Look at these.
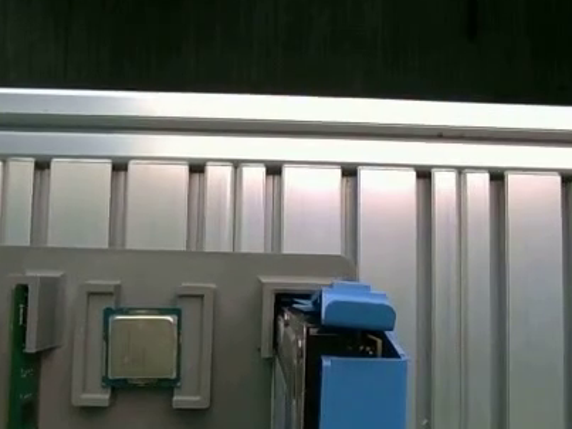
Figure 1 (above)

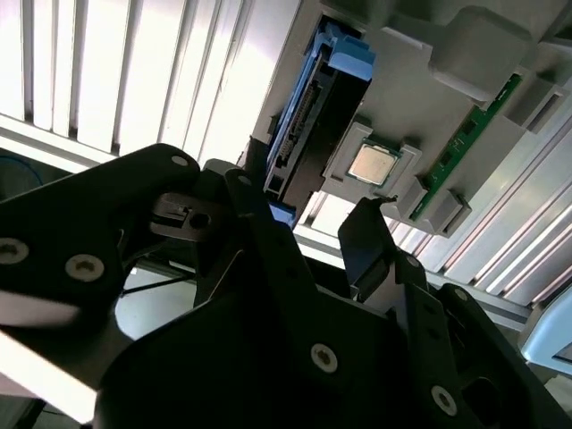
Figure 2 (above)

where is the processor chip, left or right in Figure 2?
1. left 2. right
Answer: 2
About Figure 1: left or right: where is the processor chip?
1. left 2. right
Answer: 1
